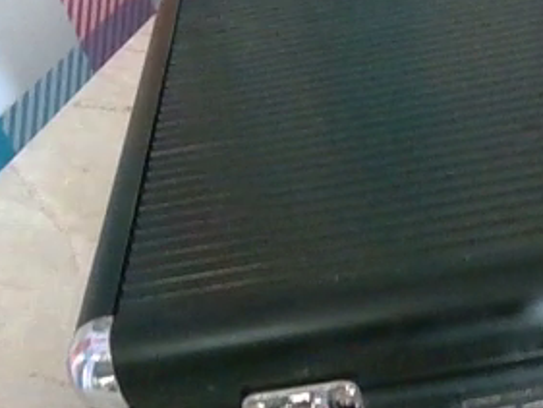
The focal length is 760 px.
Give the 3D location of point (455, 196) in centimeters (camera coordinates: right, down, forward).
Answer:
(4.4, -0.2, 17.9)

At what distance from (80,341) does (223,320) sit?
3.4cm

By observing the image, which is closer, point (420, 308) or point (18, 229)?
point (420, 308)

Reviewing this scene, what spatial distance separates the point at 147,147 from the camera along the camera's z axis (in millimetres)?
231

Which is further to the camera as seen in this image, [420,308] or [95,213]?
[95,213]

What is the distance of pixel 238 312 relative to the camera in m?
0.166

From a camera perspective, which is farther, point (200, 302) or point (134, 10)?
point (134, 10)

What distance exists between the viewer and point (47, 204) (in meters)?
0.345

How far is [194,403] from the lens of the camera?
0.169m

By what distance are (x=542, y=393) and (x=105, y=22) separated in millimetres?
442

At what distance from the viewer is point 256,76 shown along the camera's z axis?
250 millimetres

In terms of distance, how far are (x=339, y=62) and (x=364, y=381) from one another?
115mm

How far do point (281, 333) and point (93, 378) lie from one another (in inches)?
1.71

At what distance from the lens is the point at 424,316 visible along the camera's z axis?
0.156m

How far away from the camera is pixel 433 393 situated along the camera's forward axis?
0.165 m

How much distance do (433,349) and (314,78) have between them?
0.360 ft

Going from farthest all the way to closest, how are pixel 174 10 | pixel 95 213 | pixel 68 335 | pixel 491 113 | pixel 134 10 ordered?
pixel 134 10, pixel 95 213, pixel 174 10, pixel 68 335, pixel 491 113

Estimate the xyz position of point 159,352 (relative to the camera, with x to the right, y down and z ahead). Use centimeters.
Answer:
(-2.4, 3.2, 16.5)

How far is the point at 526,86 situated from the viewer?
0.209m

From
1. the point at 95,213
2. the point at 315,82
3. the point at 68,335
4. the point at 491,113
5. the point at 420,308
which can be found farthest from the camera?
the point at 95,213

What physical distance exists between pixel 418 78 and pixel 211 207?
0.074m

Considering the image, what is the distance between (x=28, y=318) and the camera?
0.941 feet

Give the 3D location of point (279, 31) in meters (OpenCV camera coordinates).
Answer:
(0.003, -0.059, 0.269)
